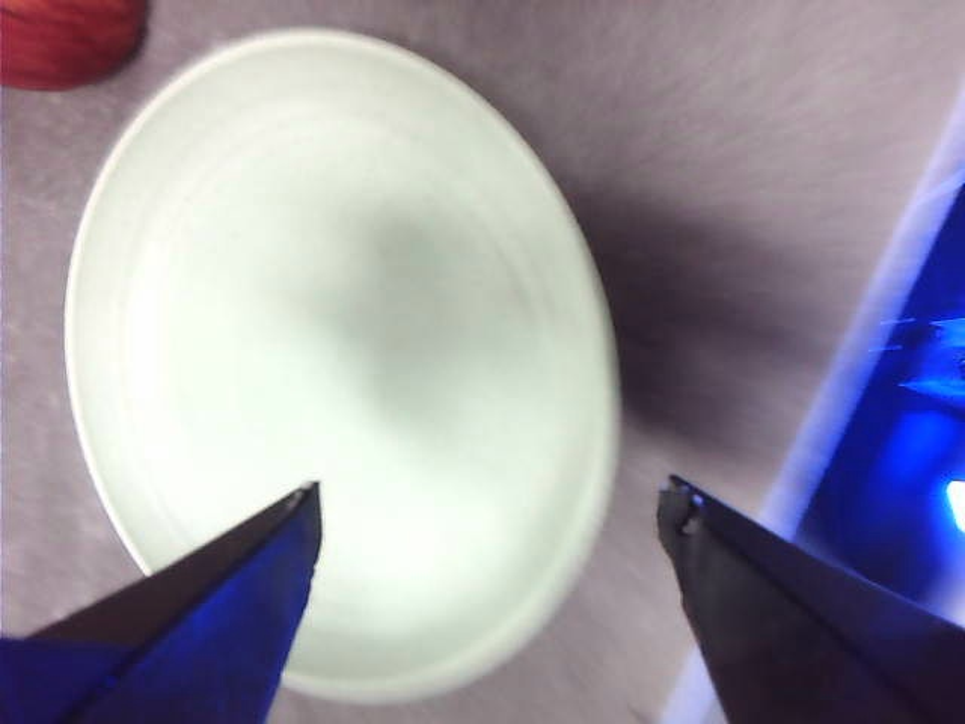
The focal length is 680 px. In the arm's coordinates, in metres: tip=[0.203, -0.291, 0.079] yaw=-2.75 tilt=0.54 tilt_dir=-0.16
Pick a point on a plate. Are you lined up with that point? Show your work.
Plate: pixel (333, 285)
Going straight down, the gripper lands at: (580, 451)
Gap right in the image ≈ -0.082 m
Gap up in the image ≈ 0.043 m
Image right, in the arm's axes = (cos(yaw), sin(yaw)) = (cos(-2.75), sin(-2.75)) = (-0.924, -0.382)
Image up, in the arm's axes = (-sin(yaw), cos(yaw)) = (0.382, -0.924)
Move = gap right × image right + gap up × image up = -0.082 × (-0.924, -0.382) + 0.043 × (0.382, -0.924) = (0.092, -0.008) m
Target = tip + move = (0.203, -0.291) + (0.092, -0.008) = (0.295, -0.299) m
Distance to move = √(0.092² + (-0.008)²) = 0.092 m
Lined up (within 0.02 m)? 0.092 ≥ 0.02, so no
